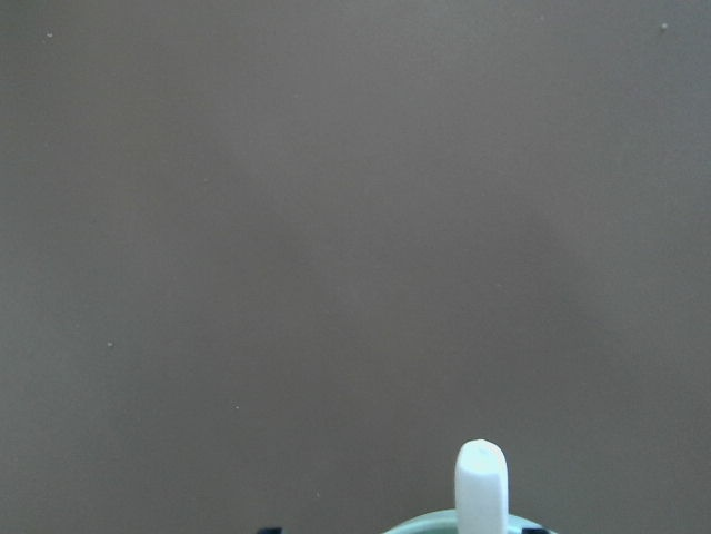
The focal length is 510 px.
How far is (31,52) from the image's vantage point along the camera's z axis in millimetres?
358

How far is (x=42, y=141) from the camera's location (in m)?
0.35

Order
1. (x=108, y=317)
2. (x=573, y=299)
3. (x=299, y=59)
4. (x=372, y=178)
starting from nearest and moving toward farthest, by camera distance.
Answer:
1. (x=573, y=299)
2. (x=372, y=178)
3. (x=299, y=59)
4. (x=108, y=317)

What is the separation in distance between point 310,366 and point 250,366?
0.118 ft

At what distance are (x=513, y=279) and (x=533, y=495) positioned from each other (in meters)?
0.10

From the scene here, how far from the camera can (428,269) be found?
25.1cm

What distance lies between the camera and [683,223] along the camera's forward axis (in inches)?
8.50

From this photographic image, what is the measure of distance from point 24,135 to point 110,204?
9.6 cm

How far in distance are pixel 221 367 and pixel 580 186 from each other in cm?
20.6

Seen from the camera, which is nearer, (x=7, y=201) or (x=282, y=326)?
(x=282, y=326)

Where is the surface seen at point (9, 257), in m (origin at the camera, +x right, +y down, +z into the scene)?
(-0.237, -0.005, 0.349)

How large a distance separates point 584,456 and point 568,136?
14.2cm

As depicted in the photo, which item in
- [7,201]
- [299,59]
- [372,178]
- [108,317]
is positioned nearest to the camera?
[372,178]

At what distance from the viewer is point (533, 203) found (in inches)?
9.33

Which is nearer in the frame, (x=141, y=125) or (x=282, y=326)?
(x=282, y=326)

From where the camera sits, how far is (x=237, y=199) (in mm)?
291

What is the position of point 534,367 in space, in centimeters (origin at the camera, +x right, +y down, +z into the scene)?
(8.0, 4.6, 23.1)

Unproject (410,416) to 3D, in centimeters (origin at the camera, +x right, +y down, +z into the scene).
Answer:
(2.6, 7.3, 24.9)

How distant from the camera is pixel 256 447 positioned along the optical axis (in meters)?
0.28

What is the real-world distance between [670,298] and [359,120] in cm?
16.7

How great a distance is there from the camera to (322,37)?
281mm

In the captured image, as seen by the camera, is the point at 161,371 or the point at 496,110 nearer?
the point at 496,110

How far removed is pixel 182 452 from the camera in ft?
0.95
